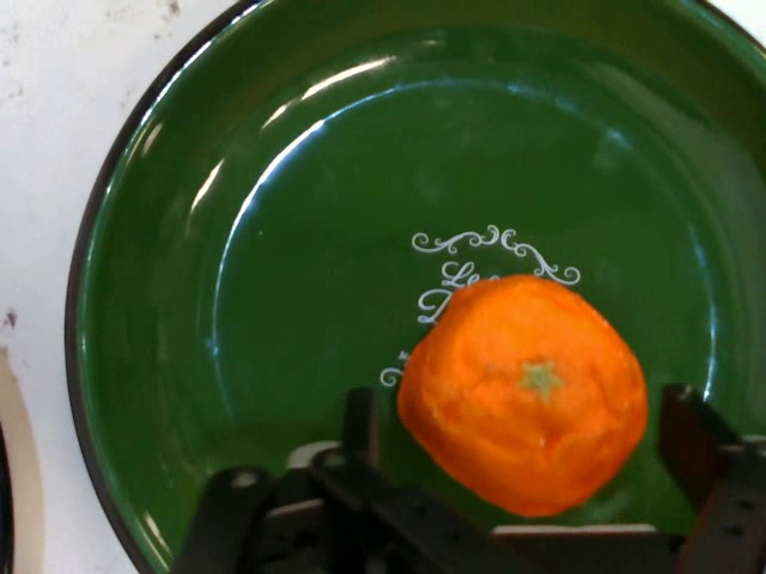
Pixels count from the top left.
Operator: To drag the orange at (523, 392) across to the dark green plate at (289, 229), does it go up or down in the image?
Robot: up
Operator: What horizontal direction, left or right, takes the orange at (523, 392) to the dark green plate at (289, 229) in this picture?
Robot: left
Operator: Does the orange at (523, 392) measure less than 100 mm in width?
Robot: Yes.
